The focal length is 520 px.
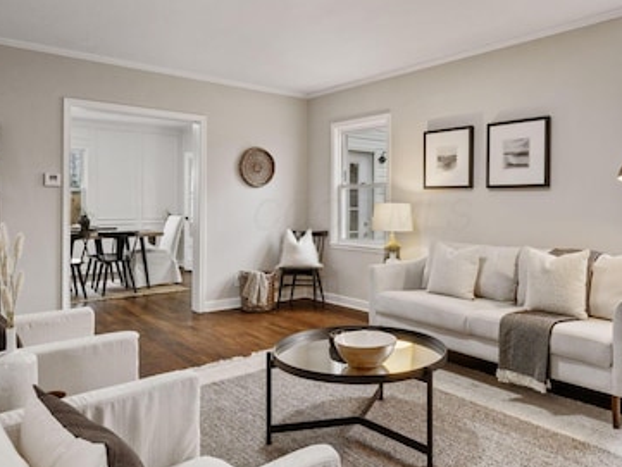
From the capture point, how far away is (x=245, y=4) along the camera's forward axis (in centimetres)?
354

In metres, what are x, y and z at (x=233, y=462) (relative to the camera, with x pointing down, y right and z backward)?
(1.03, -0.34, -2.45)

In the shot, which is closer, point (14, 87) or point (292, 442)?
point (292, 442)

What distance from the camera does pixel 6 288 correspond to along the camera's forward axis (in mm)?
1968

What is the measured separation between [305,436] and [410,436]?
0.53 m

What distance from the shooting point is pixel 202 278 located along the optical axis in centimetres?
576

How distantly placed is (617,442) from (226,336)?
3.13m

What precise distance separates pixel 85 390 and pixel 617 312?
8.53 ft

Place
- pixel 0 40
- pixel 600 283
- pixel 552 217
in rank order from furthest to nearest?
pixel 0 40 → pixel 552 217 → pixel 600 283

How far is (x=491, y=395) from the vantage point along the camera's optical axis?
3.15 meters

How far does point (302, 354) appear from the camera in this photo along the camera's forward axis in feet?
8.95

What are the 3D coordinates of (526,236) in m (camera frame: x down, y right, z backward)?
(0.03, 1.73, -4.06)

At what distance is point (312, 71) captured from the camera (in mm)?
5277

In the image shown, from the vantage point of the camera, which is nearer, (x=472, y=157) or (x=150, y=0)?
(x=150, y=0)

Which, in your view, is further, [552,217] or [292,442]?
[552,217]

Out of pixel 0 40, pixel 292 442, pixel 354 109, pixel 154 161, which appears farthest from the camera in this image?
pixel 154 161

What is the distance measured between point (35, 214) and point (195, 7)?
2.39 metres

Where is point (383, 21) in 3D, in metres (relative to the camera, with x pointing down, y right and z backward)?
(-1.57, 0.54, -3.78)

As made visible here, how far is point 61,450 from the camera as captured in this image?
1143 millimetres

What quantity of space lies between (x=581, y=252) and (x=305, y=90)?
151 inches

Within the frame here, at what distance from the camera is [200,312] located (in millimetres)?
5711

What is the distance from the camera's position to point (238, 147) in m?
5.91

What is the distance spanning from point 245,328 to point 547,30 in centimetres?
361
